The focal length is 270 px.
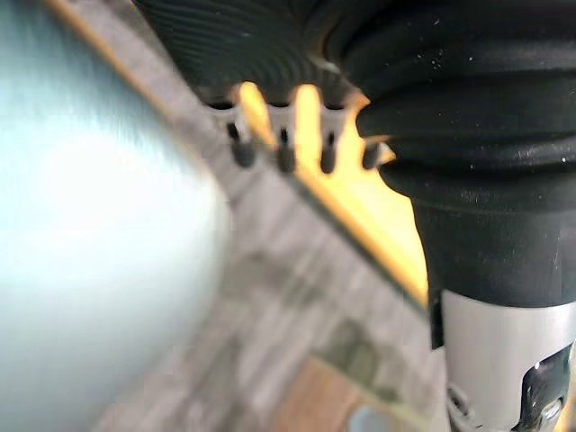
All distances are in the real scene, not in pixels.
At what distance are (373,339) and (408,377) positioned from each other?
0.681ft

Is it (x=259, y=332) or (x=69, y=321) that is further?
(x=259, y=332)

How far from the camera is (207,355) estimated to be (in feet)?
1.812

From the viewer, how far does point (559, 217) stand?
0.051 meters

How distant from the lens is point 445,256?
65 millimetres

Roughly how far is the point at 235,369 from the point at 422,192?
24.74 inches

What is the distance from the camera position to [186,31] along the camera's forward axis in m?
0.074

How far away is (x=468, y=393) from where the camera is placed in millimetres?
91

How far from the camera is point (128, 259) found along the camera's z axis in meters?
0.073

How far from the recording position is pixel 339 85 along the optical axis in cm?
9.9

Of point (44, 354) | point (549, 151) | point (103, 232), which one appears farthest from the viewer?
point (44, 354)

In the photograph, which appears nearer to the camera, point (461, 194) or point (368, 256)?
point (461, 194)

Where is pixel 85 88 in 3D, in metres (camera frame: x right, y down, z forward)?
(-0.070, -0.045, 0.090)

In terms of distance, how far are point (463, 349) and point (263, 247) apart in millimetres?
556

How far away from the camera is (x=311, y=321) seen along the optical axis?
2.234 ft

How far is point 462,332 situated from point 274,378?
649 millimetres

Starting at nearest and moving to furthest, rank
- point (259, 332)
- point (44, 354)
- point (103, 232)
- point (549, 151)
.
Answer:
1. point (549, 151)
2. point (103, 232)
3. point (44, 354)
4. point (259, 332)

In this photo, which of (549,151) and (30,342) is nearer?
(549,151)

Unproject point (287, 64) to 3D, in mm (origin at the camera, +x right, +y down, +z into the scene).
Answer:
(-3, -51, 86)

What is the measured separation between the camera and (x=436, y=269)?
0.230ft

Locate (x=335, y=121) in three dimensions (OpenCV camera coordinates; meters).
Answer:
(0.018, -0.050, 0.130)

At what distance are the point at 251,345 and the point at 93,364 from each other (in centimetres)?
53.6
